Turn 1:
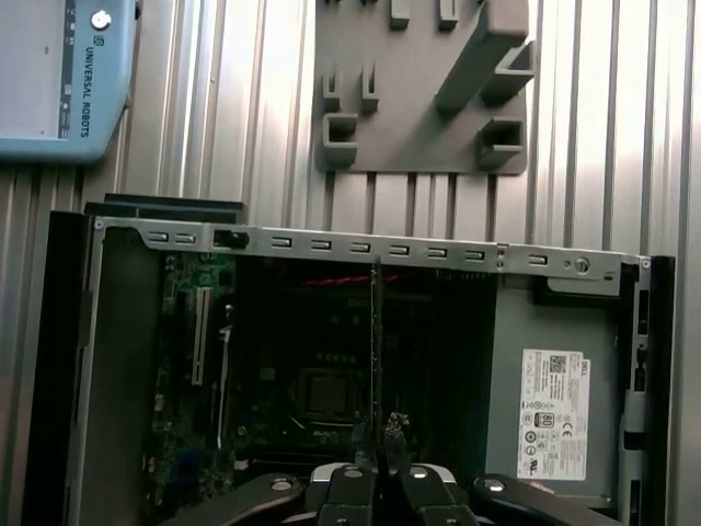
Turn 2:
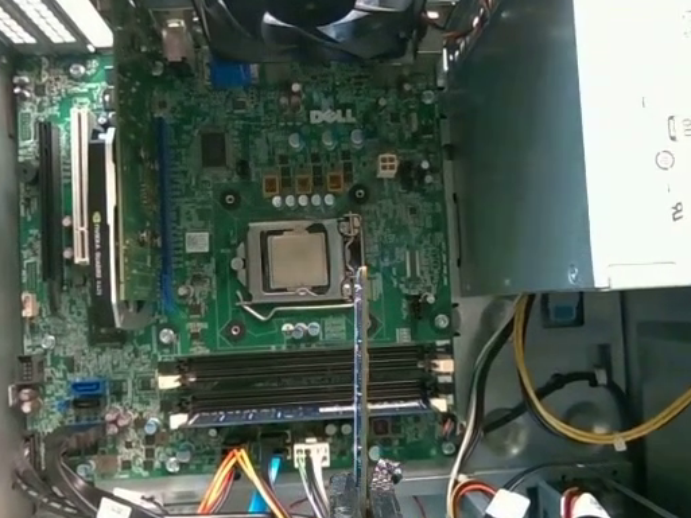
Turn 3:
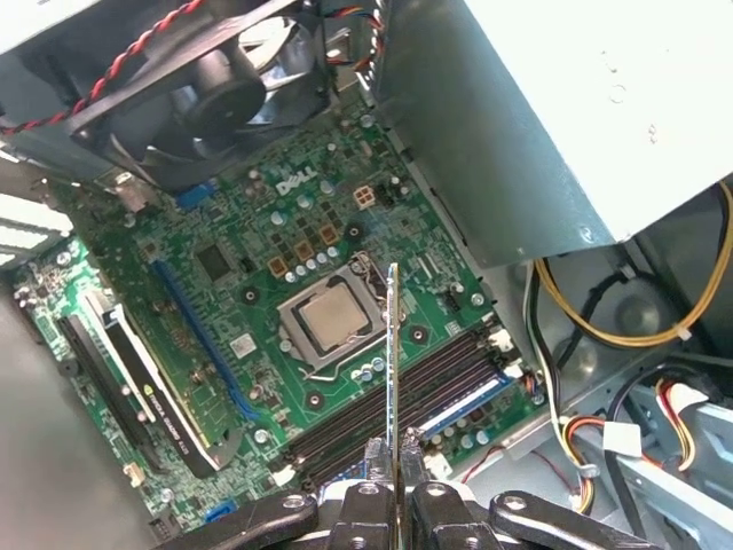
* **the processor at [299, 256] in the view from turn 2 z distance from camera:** 11.8 in
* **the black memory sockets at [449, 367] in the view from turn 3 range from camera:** 10.8 in
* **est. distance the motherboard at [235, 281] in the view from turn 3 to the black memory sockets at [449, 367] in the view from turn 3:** 5.5 in
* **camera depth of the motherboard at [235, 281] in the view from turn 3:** 10.9 in
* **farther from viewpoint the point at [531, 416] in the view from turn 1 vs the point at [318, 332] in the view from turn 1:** the point at [318, 332] in the view from turn 1
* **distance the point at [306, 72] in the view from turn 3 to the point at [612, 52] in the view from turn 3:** 4.8 in
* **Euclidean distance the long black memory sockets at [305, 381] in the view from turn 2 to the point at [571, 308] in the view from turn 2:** 6.6 in
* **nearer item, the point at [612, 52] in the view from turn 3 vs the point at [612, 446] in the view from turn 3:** the point at [612, 52] in the view from turn 3
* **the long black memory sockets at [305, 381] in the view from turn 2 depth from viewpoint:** 11.6 in
